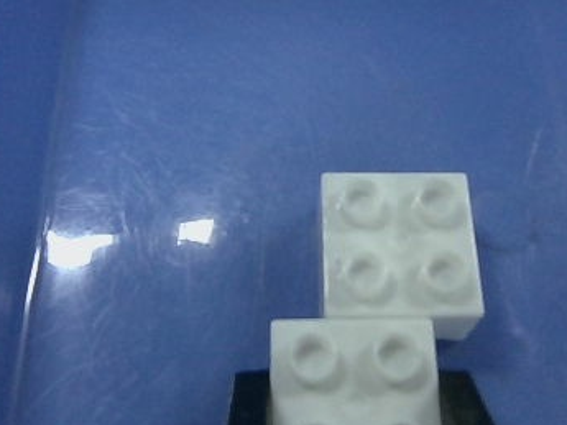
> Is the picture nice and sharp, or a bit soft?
It's a bit soft and grainy, without crisp fine detail.
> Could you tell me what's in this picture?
Two white studded toy blocks are seen from above on a shiny, scratched blue surface, with the nearer one between dark gripper fingers at the bottom edge.
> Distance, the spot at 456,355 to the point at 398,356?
2.7cm
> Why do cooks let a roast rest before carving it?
Resting helps the meat hold on to its juices when it's cut.
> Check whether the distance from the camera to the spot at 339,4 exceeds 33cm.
no
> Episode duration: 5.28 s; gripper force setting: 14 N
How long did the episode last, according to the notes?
The episode lasted 5.28 s.
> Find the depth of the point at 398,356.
14.9cm
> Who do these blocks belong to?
Can't tell from the photo.
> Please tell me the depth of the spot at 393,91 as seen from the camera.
19.7cm
